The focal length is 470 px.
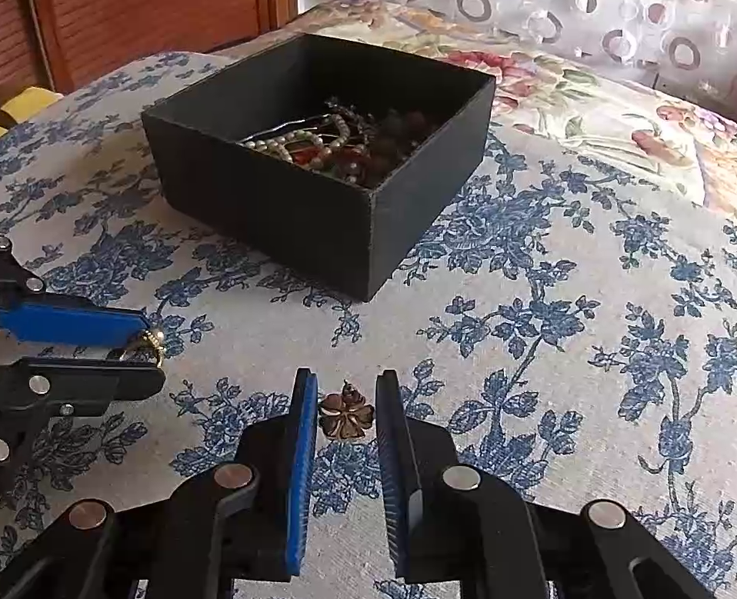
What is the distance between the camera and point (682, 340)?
18.0 cm

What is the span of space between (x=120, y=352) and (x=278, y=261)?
79 millimetres

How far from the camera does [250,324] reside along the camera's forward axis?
18.4cm

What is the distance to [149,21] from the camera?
2.839 ft

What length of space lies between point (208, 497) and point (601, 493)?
0.131 meters

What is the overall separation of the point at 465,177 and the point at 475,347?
10.1 cm

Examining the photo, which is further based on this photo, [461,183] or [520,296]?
[461,183]

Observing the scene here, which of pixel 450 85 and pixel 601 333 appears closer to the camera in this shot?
pixel 601 333

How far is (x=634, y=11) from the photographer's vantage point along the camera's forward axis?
4.651 feet

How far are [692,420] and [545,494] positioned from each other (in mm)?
75

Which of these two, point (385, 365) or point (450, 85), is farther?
point (450, 85)

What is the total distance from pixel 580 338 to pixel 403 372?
7.6 cm

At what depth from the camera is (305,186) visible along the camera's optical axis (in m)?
0.161

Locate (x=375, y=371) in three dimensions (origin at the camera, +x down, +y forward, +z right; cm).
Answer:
(2.6, 17.2, 0.3)

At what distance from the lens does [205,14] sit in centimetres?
100.8

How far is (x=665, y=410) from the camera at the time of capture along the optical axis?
158 millimetres

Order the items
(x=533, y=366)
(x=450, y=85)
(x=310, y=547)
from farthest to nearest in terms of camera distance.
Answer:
(x=450, y=85)
(x=533, y=366)
(x=310, y=547)

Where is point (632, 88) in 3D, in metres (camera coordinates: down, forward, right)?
(-0.547, 1.033, 0.716)

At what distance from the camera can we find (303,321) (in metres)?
0.186

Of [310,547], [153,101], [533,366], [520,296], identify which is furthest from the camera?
[153,101]

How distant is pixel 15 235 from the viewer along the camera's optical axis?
0.217 m

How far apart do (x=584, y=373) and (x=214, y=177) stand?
171 millimetres

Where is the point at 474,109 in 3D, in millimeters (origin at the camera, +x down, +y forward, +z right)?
(-86, 202, 49)
